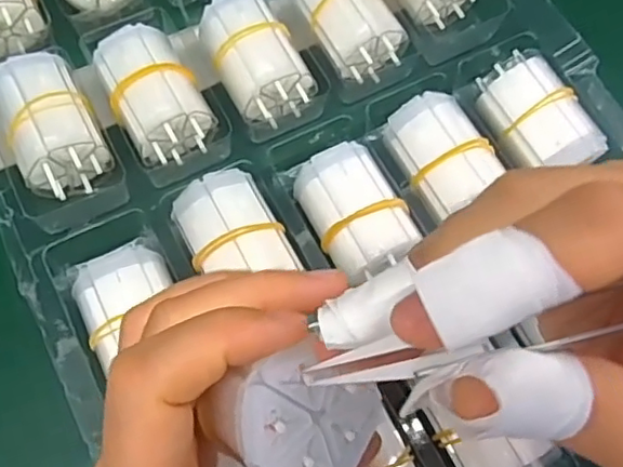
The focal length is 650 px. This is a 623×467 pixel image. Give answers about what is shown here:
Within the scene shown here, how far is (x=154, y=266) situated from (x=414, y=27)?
0.609 feet

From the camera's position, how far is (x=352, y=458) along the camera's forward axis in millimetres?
163

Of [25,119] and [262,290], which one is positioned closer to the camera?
[262,290]

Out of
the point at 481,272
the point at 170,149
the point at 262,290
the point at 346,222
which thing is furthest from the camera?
the point at 170,149

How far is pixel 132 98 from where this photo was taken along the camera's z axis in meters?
0.293

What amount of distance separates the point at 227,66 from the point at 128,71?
1.81 inches

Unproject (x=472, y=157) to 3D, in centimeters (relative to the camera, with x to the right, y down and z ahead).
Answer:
(7.1, -3.4, 28.5)

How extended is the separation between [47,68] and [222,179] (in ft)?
0.323

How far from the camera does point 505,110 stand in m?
0.304

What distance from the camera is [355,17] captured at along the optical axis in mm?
312

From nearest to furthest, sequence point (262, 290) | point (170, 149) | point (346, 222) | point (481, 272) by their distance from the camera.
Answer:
point (481, 272) → point (262, 290) → point (346, 222) → point (170, 149)

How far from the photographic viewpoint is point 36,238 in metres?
0.295

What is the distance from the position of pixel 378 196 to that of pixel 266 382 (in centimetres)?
14.0

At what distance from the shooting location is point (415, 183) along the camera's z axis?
29.4cm

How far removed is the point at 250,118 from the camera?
0.314 metres

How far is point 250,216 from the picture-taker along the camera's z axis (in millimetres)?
273

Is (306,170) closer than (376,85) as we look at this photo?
Yes

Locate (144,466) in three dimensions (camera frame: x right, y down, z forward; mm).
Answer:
(-36, 50, 138)

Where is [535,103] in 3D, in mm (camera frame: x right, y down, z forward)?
(103, -60, 298)

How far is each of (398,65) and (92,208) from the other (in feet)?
0.552

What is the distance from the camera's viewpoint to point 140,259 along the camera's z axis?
0.871 ft

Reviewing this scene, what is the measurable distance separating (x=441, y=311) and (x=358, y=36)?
0.733 feet

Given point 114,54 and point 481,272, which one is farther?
point 114,54
